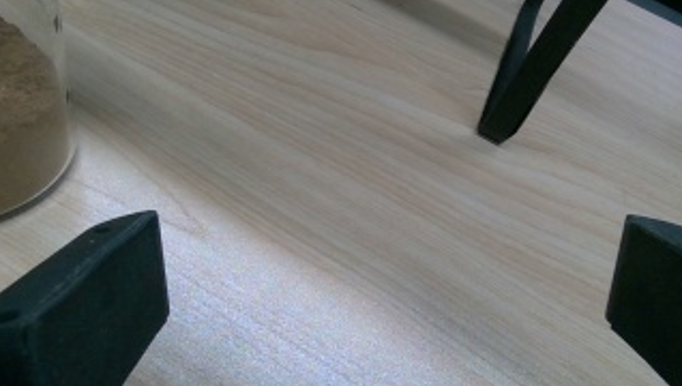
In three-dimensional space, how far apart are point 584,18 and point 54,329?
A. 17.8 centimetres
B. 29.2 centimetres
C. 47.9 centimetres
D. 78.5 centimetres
A. 17.8 centimetres

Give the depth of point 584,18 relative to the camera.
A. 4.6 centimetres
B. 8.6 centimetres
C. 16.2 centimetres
C. 16.2 centimetres

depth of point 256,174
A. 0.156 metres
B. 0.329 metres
A. 0.156 metres

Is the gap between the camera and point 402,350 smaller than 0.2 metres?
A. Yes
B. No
A. Yes

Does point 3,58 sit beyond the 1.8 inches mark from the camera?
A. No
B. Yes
B. Yes

